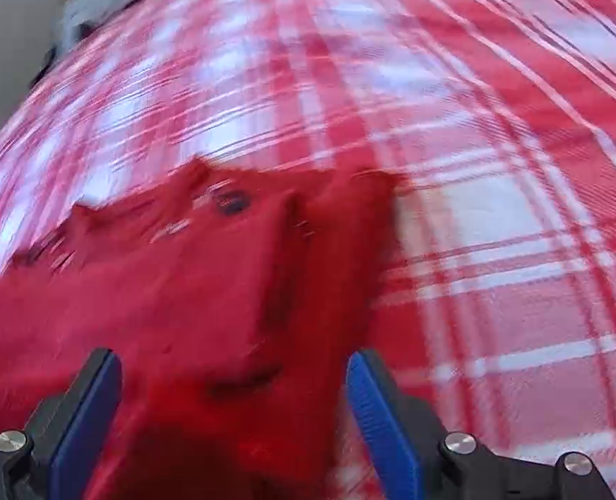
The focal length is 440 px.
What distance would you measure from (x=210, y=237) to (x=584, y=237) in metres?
0.207

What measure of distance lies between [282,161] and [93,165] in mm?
280

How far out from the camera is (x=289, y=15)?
0.509m

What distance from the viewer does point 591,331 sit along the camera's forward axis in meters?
0.150

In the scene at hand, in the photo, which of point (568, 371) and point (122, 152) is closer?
point (568, 371)

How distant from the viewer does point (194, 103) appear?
451 millimetres

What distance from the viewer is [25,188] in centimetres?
52.9

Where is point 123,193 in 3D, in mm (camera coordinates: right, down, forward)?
(-176, -55, 389)

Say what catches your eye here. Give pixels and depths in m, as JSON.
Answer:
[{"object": "sweater", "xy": [186, 291], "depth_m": 0.226}, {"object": "bedspread", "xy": [545, 214], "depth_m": 0.191}]

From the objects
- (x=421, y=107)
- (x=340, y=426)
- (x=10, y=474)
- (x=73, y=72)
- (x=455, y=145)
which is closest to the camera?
(x=10, y=474)

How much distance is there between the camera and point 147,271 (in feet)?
0.841

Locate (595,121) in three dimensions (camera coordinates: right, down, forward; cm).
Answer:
(17.8, -7.4, 21.3)

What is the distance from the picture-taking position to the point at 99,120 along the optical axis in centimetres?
55.1

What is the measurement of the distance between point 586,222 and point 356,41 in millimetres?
297

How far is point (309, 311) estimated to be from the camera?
0.185 meters

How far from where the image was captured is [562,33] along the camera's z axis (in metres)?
0.285

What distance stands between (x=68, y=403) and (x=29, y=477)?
24 mm

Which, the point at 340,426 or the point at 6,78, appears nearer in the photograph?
the point at 340,426
